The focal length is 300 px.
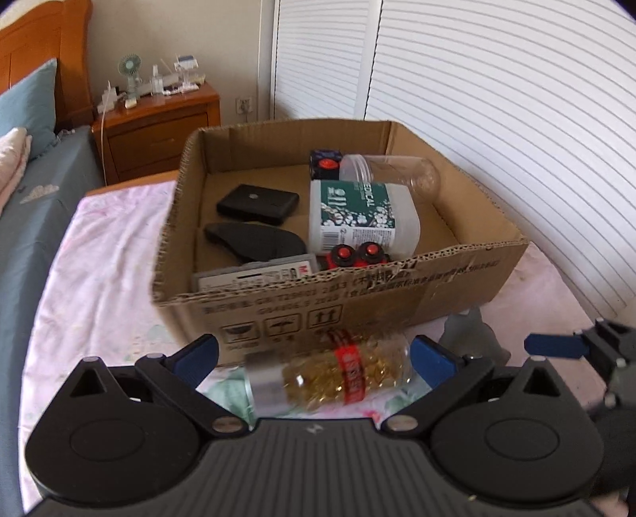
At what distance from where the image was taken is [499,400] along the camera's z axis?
0.061 meters

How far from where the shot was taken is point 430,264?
0.516ft

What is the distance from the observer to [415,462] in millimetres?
47

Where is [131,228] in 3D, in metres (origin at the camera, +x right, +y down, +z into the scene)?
(-0.197, -0.042, 0.274)

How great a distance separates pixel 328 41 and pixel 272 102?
0.618m

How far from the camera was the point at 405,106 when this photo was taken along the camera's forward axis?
584 millimetres

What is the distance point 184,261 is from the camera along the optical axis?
19.1 centimetres

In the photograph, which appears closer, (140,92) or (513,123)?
(513,123)

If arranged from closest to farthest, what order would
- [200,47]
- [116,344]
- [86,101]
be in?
[116,344], [86,101], [200,47]

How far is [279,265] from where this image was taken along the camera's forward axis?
0.203 metres

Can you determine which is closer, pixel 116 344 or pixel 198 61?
pixel 116 344

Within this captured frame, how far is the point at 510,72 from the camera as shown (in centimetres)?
33.1

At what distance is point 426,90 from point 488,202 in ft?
1.457

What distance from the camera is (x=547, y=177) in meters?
0.353

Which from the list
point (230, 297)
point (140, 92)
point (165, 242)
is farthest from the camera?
point (140, 92)

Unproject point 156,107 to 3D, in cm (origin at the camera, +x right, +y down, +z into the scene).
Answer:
(-53.5, -54.3, 79.6)

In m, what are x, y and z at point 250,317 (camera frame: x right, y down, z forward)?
(-0.033, 0.026, 0.149)

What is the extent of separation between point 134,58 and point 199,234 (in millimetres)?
1104

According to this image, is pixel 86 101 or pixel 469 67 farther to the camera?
pixel 86 101

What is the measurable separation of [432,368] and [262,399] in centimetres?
8.5

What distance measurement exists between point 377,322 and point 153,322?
167mm

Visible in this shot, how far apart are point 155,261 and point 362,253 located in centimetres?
13.6

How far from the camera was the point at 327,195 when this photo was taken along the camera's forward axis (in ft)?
0.735
